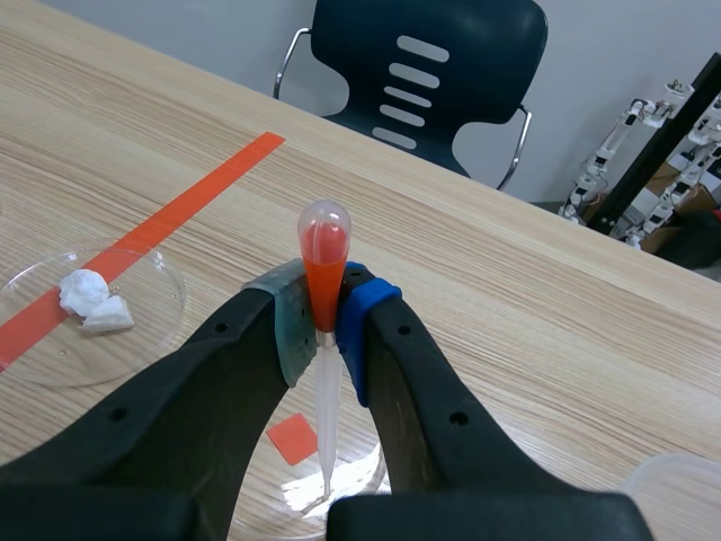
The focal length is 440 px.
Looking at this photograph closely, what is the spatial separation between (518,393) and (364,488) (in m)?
0.113

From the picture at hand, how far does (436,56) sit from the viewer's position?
0.887 m

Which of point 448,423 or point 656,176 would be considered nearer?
point 448,423

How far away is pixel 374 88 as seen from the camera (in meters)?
0.960

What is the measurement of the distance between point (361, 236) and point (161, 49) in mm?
847

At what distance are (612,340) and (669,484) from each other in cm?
9.8

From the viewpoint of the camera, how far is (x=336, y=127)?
43.0 cm

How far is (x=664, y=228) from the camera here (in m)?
1.695

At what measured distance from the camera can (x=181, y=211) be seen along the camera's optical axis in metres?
0.298

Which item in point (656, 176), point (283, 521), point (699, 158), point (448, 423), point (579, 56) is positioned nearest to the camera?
point (448, 423)

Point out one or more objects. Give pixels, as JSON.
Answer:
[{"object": "dropper", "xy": [325, 389]}]

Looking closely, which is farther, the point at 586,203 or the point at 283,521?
the point at 586,203

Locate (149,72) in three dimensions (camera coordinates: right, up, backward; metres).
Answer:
(-0.209, 0.187, -0.417)

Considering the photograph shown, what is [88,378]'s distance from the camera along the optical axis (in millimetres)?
205

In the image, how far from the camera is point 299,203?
33.5 centimetres

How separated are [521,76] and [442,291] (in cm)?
69.6

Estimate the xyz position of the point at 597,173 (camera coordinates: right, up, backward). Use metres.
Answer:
(0.784, 0.324, -1.489)

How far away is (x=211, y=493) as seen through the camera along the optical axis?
7.6cm
